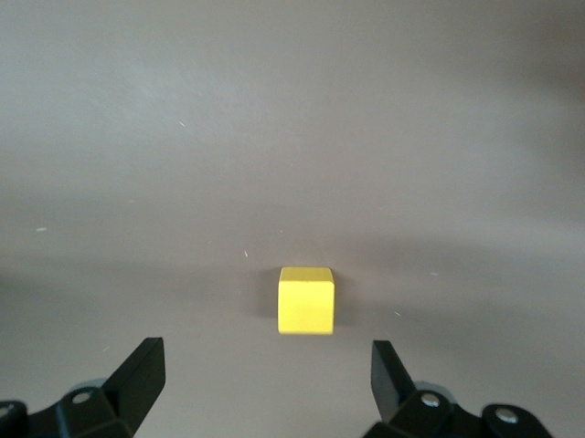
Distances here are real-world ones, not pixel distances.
As the crow flies, pixel 228,359 to pixel 201,46 is 12.5 in.
From the lens, pixel 228,359 is about 14.9 in away.
The estimated distance from pixel 89,216 to pixel 286,113 is 9.0 in.
